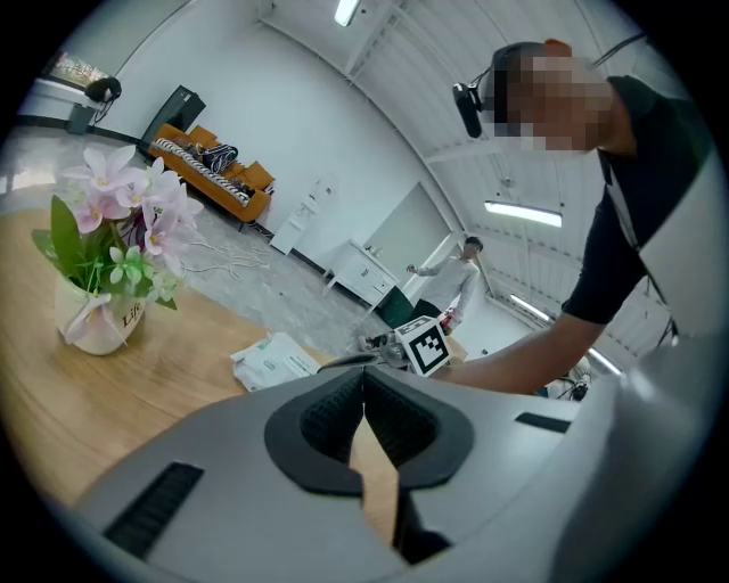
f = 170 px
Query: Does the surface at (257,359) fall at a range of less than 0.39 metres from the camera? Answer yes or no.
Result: Yes.
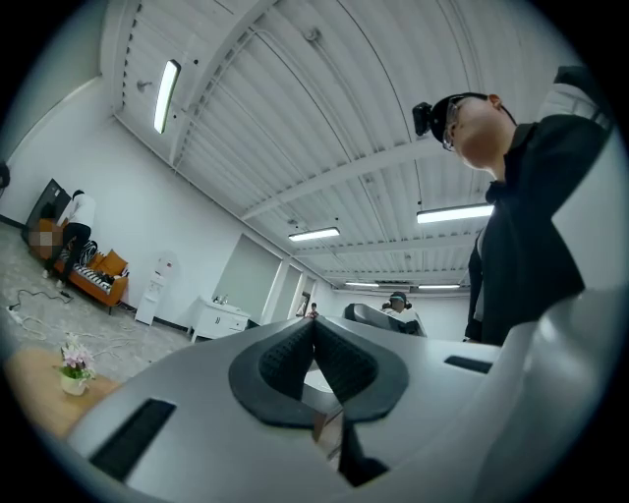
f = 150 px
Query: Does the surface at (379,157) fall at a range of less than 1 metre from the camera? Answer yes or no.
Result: No.
